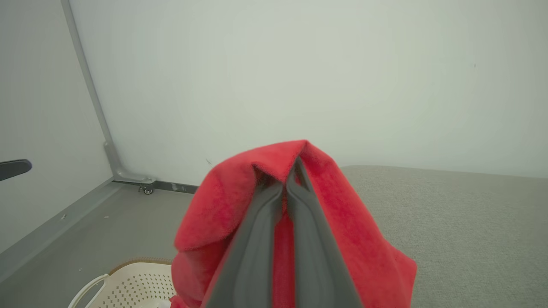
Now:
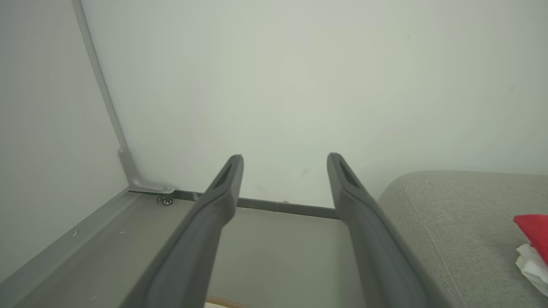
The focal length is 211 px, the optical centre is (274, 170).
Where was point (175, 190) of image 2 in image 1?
[156, 180]
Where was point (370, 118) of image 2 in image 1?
[321, 120]
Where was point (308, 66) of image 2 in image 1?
[268, 75]
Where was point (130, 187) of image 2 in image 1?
[114, 177]
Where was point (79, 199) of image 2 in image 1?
[66, 186]
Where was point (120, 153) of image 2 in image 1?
[105, 146]
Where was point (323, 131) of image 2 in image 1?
[283, 130]
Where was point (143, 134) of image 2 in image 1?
[126, 129]
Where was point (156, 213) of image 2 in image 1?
[138, 201]
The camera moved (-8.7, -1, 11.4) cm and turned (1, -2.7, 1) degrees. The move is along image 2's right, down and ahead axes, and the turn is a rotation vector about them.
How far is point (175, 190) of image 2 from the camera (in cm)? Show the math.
In image 1: (156, 180)
Lens distortion: small
Without the rotation = (156, 180) rotated by (-1, 2.7, -1) degrees = (169, 185)
Parallax in x = 169 − 175 = -6 px, too small to triangulate
Depth by eye ≈ 95.8 cm
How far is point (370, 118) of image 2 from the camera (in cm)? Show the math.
In image 1: (321, 120)
Lens distortion: small
Without the rotation = (321, 120) rotated by (-1, 2.7, -1) degrees = (330, 122)
Parallax in x = 330 − 370 = -40 px
Pixels from centre = 330 − 274 = 56 px
Depth = (focal length × move right − pixels from centre × move ahead) ÷ parallax = (211 × (-8.7) − 56 × 11.4) ÷ (-40) = (-1835.7 − 638.4) ÷ (-40) = -2474.1 ÷ (-40) = 61.9 cm
